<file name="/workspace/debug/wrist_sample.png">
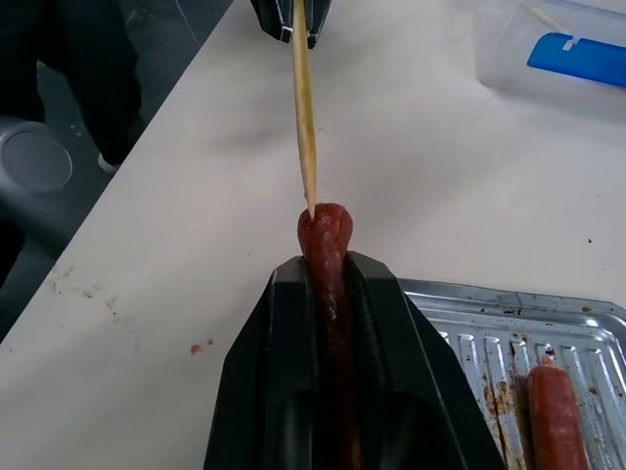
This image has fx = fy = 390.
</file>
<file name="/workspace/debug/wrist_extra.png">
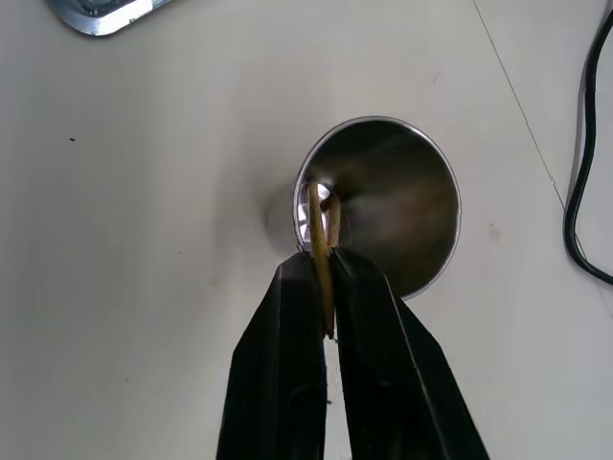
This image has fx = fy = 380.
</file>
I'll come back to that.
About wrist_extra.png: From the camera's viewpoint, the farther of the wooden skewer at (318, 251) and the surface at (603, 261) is the surface at (603, 261).
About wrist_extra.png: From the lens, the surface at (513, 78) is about 275 mm away.
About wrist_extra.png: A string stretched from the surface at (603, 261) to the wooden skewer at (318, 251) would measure 309 mm.
